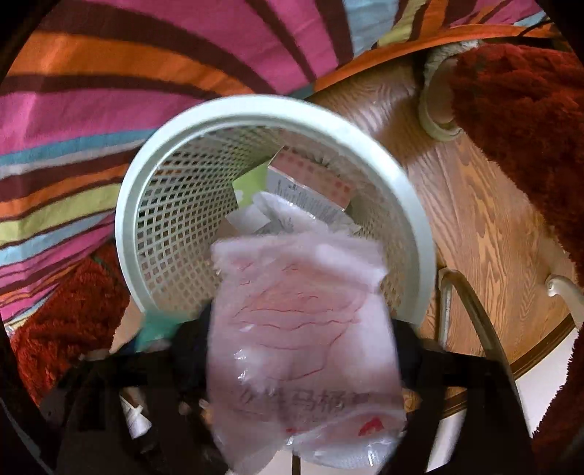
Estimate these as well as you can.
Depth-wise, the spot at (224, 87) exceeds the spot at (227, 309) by 31 mm.
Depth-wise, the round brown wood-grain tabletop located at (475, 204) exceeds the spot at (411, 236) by 182 mm.
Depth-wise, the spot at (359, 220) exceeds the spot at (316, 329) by 164 mm.
